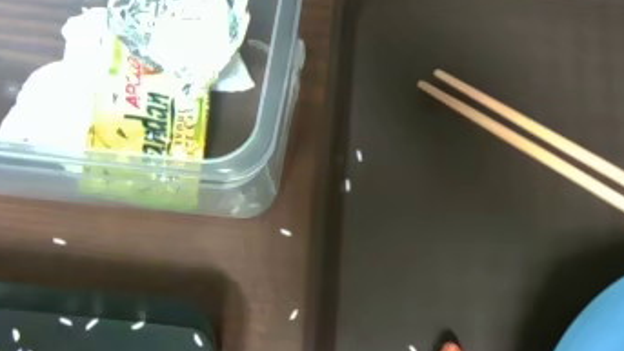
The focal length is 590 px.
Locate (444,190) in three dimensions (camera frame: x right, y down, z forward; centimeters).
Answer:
(7.4, 0.8, 32.0)

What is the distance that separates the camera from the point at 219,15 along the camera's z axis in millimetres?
272

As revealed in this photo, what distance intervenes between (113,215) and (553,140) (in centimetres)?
24.4

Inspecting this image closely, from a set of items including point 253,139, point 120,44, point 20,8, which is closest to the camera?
point 253,139

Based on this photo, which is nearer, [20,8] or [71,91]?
[71,91]

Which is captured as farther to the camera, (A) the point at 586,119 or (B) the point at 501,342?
(A) the point at 586,119

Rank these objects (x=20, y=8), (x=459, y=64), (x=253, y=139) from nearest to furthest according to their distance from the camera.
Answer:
(x=253, y=139) → (x=459, y=64) → (x=20, y=8)

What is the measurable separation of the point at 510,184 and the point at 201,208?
0.166 m

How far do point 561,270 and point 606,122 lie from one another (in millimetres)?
96

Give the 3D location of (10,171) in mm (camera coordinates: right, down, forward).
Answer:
(-136, 0, 300)

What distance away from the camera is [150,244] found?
325 mm

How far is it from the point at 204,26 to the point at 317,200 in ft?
0.335

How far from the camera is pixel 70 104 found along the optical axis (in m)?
0.322

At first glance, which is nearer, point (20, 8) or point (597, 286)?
point (597, 286)

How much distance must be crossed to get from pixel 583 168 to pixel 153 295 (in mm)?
243

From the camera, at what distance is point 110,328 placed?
1.007 feet

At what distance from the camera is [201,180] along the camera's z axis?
0.245 metres

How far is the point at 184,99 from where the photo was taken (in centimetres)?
32.3

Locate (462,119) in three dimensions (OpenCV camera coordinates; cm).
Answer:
(8.7, -3.2, 33.4)

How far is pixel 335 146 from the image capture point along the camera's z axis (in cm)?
33.1

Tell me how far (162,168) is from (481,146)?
176 mm

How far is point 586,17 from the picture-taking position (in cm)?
35.3

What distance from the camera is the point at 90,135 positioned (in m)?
0.321
